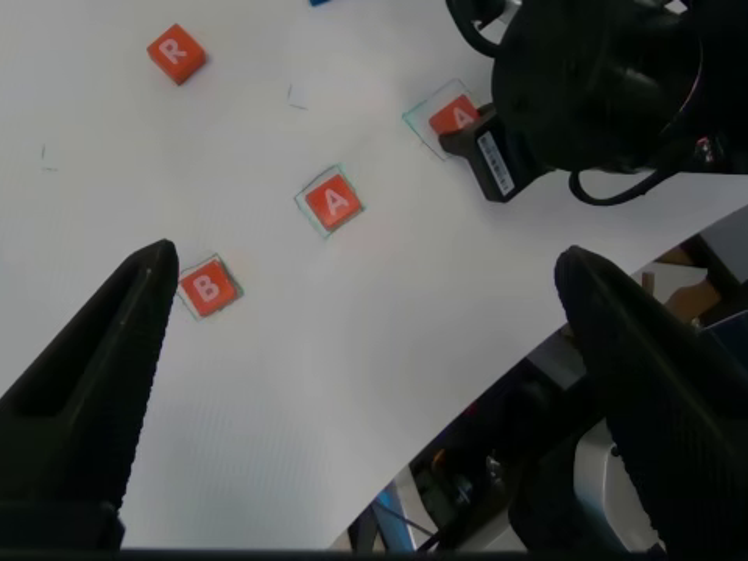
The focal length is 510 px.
gripper aperture needed for the block @ (175,52)?
Options: 4.8 cm | 3.3 cm | 7.1 cm | 10.5 cm
Answer: 3.3 cm
Looking at this photo, what's the depth of the block @ (175,52)?
Options: 36.0 cm | 71.0 cm
Answer: 36.0 cm
